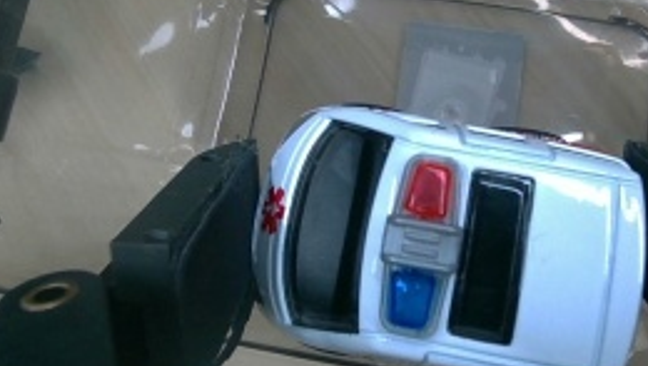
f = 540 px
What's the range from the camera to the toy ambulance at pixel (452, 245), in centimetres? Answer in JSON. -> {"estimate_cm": 7.2}
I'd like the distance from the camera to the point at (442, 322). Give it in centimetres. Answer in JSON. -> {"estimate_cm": 7.3}
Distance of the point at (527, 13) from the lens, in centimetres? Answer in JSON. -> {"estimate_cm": 21.9}
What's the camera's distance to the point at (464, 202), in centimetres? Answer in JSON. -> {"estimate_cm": 7.3}
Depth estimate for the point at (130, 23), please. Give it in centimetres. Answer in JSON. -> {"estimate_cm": 25.3}
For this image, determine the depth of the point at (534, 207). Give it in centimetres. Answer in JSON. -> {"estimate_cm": 7.1}
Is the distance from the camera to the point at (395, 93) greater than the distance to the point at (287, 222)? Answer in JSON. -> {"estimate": true}
